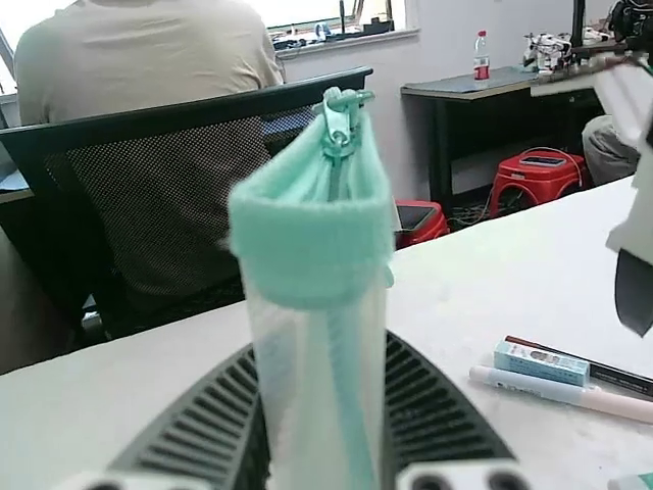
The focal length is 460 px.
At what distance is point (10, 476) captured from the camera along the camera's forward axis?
32.1 centimetres

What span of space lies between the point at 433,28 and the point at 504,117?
55.9 centimetres

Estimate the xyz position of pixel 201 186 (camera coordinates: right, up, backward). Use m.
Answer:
(-0.193, 0.088, -0.713)

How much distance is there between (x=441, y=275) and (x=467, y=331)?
8.5 centimetres

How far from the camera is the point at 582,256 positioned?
1.311 ft

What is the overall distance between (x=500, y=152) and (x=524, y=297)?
6.899ft

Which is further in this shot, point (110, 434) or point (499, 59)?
point (499, 59)

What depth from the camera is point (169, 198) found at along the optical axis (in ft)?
2.322

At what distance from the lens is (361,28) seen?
2229 millimetres

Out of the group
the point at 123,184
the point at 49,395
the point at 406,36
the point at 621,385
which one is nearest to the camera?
the point at 621,385

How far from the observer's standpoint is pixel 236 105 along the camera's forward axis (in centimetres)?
62.1

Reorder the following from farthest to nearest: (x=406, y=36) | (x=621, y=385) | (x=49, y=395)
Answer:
(x=406, y=36), (x=49, y=395), (x=621, y=385)

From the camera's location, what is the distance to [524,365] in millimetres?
298

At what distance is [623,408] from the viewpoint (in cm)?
25.6

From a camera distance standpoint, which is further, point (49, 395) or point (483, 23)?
point (483, 23)

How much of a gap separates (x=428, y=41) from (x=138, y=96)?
187.3 cm

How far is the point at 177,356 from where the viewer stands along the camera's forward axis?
0.402 meters

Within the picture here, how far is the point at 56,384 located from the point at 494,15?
2.520 meters

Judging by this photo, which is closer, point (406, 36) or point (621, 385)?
point (621, 385)

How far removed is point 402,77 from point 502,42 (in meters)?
0.560

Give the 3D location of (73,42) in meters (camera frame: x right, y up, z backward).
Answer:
(-0.397, 0.316, -0.727)

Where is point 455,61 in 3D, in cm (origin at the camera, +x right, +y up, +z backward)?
(65.1, 91.3, -232.9)

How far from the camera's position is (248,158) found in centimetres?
70.8
